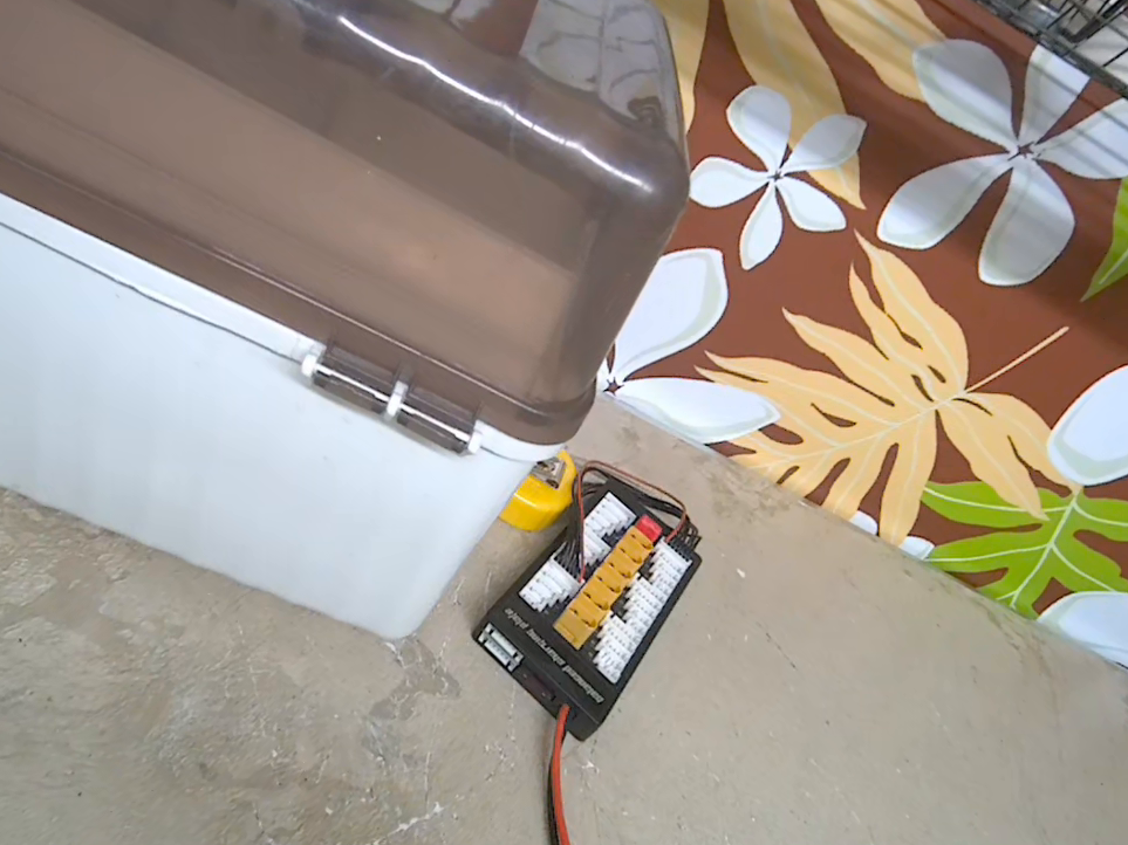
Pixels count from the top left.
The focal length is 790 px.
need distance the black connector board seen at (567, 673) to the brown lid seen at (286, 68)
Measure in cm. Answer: roughly 25.1 cm
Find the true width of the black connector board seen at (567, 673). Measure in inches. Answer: 2.7 in wide.
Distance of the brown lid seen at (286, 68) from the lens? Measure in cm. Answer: The camera is 19.1 cm from the brown lid seen at (286, 68).
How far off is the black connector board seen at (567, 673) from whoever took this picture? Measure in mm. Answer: Roughly 351 mm from the viewpoint.
